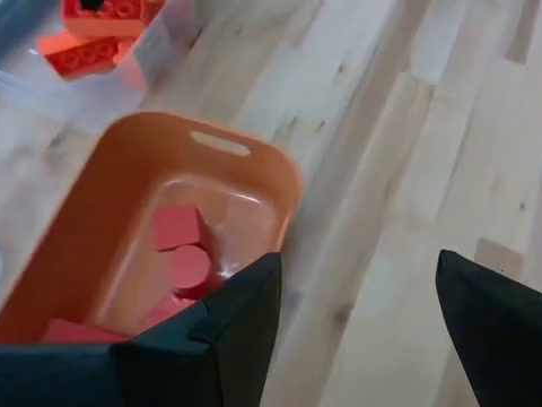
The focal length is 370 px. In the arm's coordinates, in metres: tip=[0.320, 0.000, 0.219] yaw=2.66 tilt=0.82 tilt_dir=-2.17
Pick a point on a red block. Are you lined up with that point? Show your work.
Red block: pixel (66, 332)
Going straight down, the gripper lands at: (305, 346)
Error right in the picture ≈ -0.168 m
Error up in the picture ≈ 0.002 m
Picture right, in the arm's axes = (cos(yaw), sin(yaw)) = (cos(2.66), sin(2.66)) = (-0.886, 0.463)
Picture up, in the arm's axes = (-sin(yaw), cos(yaw)) = (-0.463, -0.886)
Move = error right × picture right + error up × picture up = -0.168 × (-0.886, 0.463) + 0.002 × (-0.463, -0.886) = (0.148, -0.080) m
Goal = tip + move = (0.320, 0.000) + (0.148, -0.080) = (0.468, -0.080) m
Distance to move = √(0.148² + (-0.080)²) = 0.168 m
Lined up (within 0.02 m)? 0.168 ≥ 0.02, so no
